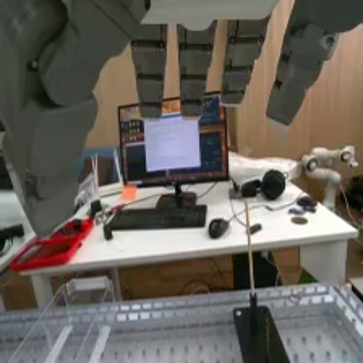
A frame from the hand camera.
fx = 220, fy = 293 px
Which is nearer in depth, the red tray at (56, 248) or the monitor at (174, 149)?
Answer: red tray
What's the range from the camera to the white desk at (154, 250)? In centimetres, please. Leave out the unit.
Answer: 78.3
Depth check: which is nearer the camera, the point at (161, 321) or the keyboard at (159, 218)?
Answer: point at (161, 321)
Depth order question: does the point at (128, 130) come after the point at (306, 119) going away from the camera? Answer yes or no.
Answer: no
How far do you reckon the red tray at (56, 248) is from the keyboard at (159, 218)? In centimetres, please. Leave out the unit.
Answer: 40.8
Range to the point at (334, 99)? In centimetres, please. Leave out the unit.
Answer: 251.3
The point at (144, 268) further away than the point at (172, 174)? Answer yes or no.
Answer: yes
